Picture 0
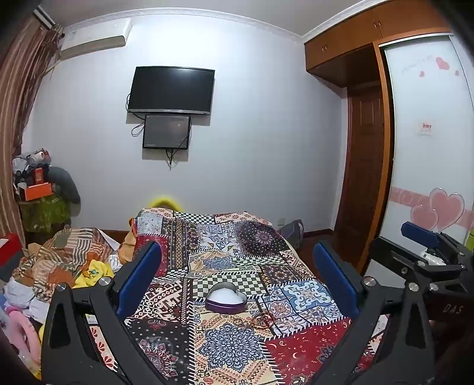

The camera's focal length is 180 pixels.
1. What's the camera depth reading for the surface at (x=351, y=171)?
1.92m.
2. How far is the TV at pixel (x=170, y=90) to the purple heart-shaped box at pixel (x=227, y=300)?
1.54m.
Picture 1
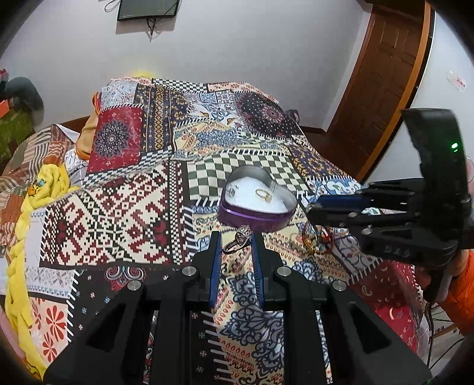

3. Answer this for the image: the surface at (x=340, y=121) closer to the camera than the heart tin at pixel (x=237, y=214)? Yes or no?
No.
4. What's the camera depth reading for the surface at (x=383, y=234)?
0.10m.
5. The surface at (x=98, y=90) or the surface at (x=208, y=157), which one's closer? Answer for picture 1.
The surface at (x=208, y=157).
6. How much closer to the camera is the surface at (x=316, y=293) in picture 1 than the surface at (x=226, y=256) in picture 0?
0.63m.
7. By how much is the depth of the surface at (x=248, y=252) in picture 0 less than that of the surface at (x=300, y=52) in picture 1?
0.42m.
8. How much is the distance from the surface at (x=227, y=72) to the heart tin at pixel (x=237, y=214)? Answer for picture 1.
1.42m.
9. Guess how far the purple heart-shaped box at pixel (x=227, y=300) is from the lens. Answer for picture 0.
0.39m.
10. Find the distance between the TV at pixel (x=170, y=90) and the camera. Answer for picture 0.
1.30m.
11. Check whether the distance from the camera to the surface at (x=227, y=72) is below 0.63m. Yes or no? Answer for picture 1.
No.
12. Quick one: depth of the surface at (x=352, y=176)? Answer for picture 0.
1.90m.
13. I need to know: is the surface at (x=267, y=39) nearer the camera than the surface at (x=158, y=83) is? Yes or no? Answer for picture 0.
No.
